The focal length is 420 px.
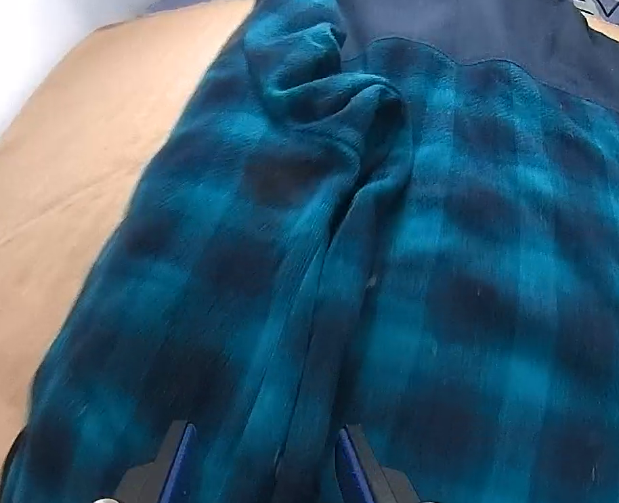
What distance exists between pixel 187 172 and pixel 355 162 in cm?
7.5

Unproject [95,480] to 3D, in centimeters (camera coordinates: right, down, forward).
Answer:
(-7.5, 7.9, 11.7)

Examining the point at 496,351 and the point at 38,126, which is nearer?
the point at 496,351

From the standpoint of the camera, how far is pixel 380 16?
0.885 ft

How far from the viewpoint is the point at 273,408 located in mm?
123

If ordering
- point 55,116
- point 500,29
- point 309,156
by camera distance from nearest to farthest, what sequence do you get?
point 309,156 < point 500,29 < point 55,116

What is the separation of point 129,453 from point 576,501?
157 mm

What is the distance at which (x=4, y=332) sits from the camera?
0.198 metres

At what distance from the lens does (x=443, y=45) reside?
0.245 metres

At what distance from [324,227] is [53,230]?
0.183 metres

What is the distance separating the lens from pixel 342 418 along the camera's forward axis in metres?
0.130

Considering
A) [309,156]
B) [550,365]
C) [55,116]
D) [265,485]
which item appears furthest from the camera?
[55,116]

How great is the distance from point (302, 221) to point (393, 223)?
0.125 ft

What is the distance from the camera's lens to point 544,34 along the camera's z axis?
244mm

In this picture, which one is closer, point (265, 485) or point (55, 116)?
point (265, 485)

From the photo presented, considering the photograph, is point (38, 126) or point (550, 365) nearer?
point (550, 365)

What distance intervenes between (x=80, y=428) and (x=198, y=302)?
0.066 meters

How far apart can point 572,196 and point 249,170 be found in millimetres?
150

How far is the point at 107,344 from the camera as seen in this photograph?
5.51 inches

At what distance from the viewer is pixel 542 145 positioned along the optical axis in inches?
7.39

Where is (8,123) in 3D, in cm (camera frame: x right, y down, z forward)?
(-32.2, -15.8, 36.0)

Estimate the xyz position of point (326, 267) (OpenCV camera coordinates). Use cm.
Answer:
(0.6, 0.6, 15.1)

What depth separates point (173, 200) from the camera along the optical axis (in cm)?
17.5
